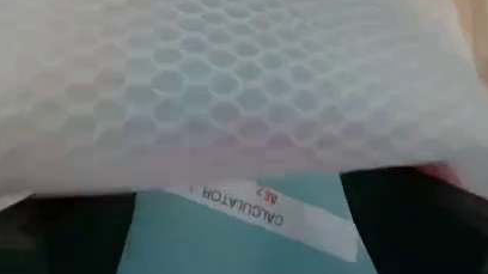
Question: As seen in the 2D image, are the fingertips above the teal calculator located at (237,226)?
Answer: yes

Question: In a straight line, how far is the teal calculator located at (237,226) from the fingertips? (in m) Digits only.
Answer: 0.049

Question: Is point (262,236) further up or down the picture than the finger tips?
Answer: down

